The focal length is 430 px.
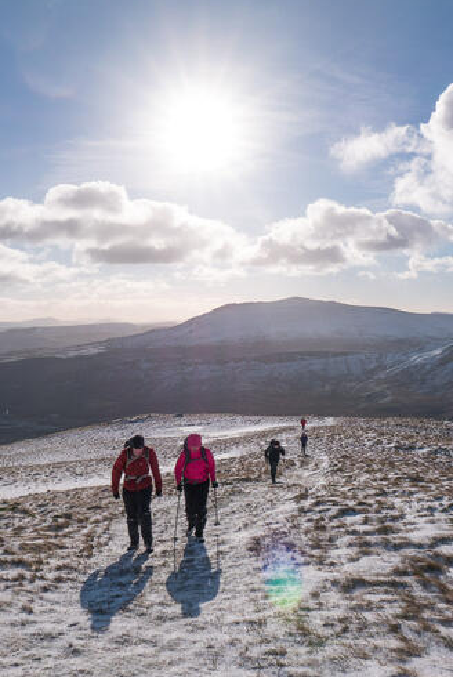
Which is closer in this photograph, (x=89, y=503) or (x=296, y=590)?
(x=296, y=590)

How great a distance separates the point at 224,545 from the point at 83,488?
37.6 feet

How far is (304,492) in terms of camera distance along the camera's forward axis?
13247mm

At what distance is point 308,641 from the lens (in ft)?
17.1

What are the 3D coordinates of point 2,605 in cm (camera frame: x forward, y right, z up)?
(673, -364, -439)

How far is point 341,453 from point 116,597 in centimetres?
1657

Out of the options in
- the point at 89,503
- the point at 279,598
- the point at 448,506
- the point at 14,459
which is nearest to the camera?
the point at 279,598

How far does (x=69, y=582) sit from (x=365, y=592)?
5.48 m

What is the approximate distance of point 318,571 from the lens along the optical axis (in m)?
7.41

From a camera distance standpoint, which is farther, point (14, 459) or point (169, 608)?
point (14, 459)

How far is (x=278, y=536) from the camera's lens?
9487 mm

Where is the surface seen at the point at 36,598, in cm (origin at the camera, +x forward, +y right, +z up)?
(714, -328, -455)

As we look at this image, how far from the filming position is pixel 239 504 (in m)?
13.3

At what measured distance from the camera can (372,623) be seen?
5.47m

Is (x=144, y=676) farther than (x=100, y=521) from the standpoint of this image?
No

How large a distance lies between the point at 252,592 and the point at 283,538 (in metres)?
2.56

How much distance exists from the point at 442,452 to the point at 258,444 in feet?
38.1

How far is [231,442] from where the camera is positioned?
31399 mm

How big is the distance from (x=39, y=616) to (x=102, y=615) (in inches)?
38.6

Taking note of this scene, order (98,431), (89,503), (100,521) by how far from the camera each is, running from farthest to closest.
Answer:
(98,431)
(89,503)
(100,521)

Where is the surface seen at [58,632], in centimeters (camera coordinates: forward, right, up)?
(602, -247, -437)

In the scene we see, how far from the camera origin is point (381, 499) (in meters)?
11.3

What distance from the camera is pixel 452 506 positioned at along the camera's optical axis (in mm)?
10064
